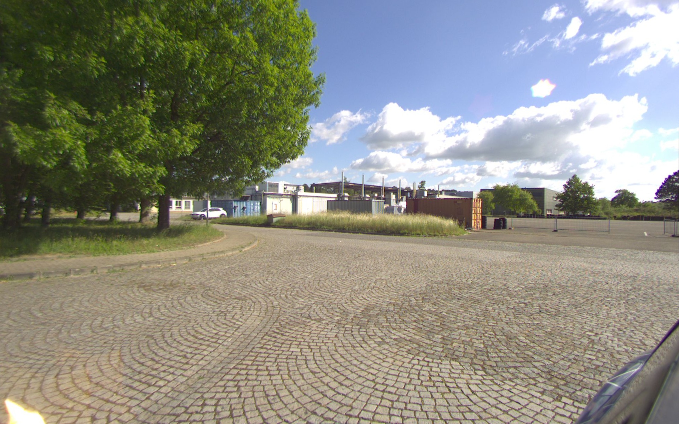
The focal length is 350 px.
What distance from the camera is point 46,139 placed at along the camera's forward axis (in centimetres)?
761

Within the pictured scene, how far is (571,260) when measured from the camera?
1073cm

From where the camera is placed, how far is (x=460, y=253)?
12.5 m

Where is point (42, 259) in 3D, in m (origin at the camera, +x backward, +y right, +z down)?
(-8.50, -7.08, 1.21)

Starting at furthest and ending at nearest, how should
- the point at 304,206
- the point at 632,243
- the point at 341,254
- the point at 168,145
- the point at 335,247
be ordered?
the point at 304,206, the point at 632,243, the point at 335,247, the point at 341,254, the point at 168,145

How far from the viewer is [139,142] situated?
31.8 ft

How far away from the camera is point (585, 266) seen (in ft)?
31.8

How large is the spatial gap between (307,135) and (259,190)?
134ft

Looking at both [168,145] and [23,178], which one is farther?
[23,178]

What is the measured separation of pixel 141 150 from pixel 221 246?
4.56m

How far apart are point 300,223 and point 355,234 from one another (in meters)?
10.5

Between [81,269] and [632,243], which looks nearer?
[81,269]

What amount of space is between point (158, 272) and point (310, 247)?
6515 millimetres

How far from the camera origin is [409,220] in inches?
957

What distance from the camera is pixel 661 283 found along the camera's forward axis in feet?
24.2

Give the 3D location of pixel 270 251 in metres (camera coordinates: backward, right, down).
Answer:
(-12.37, -2.27, 1.49)

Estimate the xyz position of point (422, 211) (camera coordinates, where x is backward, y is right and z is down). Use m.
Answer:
(-31.13, 7.78, 0.30)

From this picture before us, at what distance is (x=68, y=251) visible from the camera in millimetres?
9353

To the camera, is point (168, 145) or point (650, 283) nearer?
point (650, 283)

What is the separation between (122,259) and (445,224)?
1991 cm

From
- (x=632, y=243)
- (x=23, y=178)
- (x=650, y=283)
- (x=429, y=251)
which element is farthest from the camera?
(x=632, y=243)

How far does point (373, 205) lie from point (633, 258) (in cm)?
2439

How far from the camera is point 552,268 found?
9176mm
